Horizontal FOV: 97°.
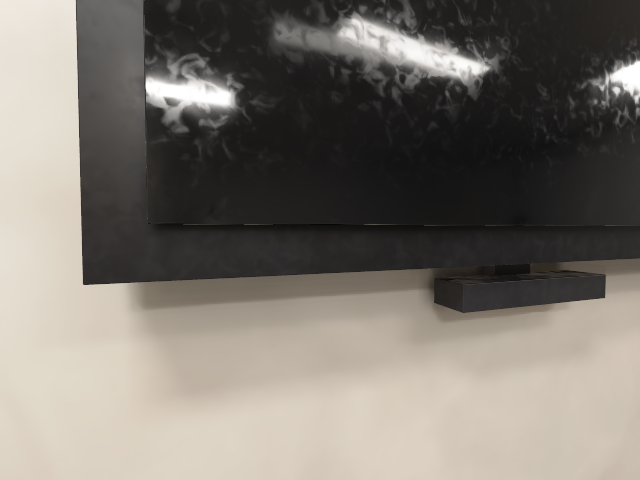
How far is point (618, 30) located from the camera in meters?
0.637

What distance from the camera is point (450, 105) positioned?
512mm

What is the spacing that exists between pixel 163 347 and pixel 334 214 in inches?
15.76

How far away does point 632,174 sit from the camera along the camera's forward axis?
662 millimetres

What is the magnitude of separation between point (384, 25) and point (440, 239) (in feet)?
1.236

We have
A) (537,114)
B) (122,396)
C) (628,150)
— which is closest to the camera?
(122,396)

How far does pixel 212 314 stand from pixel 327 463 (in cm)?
42.0

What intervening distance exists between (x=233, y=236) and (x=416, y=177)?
0.321 metres

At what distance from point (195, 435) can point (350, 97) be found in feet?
2.209

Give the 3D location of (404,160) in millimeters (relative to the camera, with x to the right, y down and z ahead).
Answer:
(144, -136, 487)

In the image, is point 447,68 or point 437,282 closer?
point 447,68

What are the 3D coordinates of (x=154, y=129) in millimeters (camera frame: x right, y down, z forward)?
(-218, -146, 377)

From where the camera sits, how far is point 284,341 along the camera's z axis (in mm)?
594

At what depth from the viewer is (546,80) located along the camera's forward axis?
578mm

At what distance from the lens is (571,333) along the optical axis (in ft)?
2.762

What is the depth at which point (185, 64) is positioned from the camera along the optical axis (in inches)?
15.21

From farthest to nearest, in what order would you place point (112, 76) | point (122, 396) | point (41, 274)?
point (122, 396), point (41, 274), point (112, 76)

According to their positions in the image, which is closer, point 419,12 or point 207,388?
point 419,12

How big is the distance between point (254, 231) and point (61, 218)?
0.337 metres

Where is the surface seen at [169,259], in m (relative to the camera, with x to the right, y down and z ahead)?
(-0.211, 0.027, 0.401)

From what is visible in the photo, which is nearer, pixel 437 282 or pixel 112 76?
pixel 112 76

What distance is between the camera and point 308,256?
460 millimetres

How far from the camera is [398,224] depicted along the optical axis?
0.487 meters
